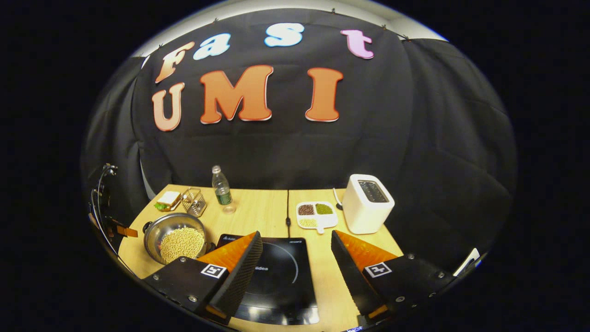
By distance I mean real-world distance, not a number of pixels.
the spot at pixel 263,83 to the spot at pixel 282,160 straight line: 462 mm
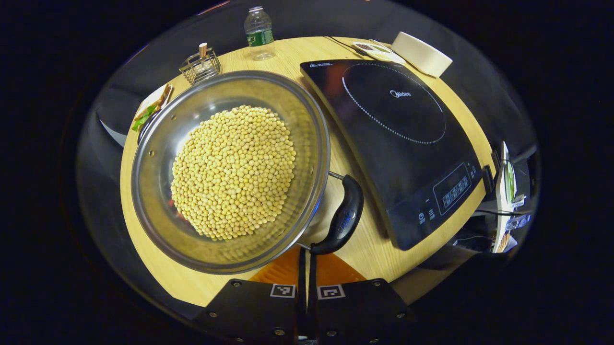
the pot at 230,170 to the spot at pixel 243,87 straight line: 130 mm
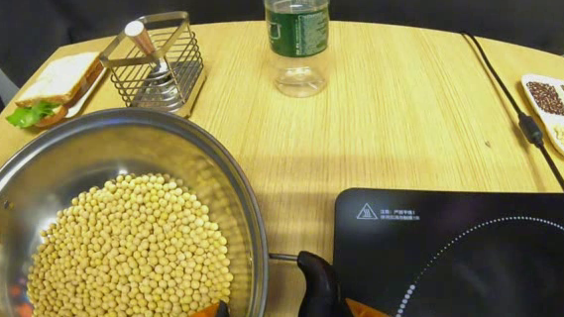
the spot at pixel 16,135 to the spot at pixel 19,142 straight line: 26 mm
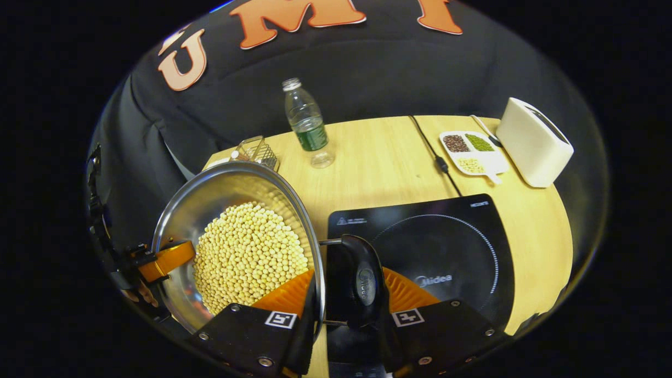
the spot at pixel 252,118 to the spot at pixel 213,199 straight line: 567 mm
